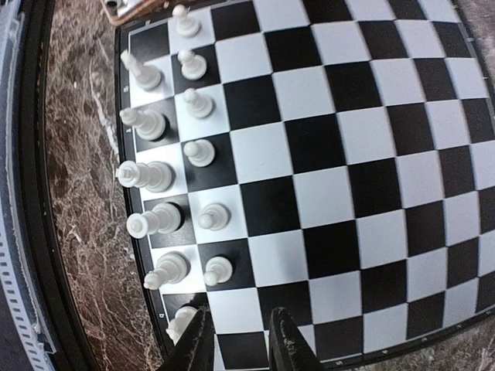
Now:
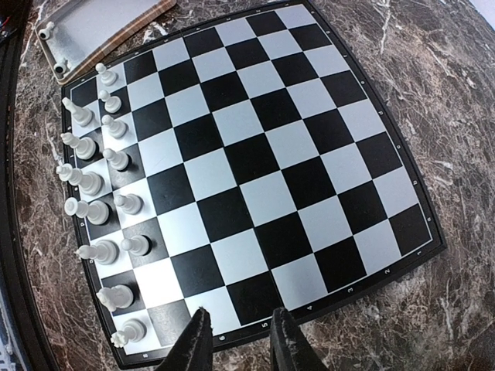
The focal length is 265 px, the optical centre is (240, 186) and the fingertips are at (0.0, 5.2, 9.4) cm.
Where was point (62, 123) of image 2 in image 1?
[115, 79]
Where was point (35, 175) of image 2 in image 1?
[73, 140]
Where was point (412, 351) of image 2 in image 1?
out of view
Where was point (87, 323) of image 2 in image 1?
[135, 325]
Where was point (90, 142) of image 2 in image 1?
[158, 119]
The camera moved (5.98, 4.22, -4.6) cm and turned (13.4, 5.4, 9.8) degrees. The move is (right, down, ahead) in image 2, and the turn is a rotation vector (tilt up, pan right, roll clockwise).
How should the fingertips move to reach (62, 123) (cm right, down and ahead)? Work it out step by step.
Match in image 1: (115, 79)
Lens distortion: too large to triangulate
Depth by eye ≈ 21.5 cm
Right of the camera ≈ -17.5 cm
Down from the camera ≈ -6.2 cm
From the fingertips = (right, down, depth) - fingertips = (-17.5, -6.2, 21.5) - (0.0, 5.2, 9.4) = (-17.5, -11.4, 12.1) cm
Between the fingers? no
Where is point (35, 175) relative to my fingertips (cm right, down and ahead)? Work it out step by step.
Match in image 1: (73, 140)
Lens distortion: large, but it has little effect on this depth
Corrected for the turn = (73, 140) rotated by (-13.4, -5.4, -9.8) degrees = (36, 234)
Disparity in y = 234 - 175 = 59 px
Pixels from centre = 234 - 186 = 48 px
Depth = (focal length · move down - pixels from centre · move ahead) / disparity = (265 · 4.22 - 48 · (-4.6)) / 59 = (1118.3 - (-220.8)) / 59 = 1339.1 / 59 = 22.7 cm
Right of the camera ≈ -22.1 cm
Down from the camera ≈ -1.2 cm
From the fingertips = (right, down, depth) - fingertips = (-22.1, -1.2, 22.7) - (0.0, 5.2, 9.4) = (-22.1, -6.4, 13.3) cm
Between the fingers? no
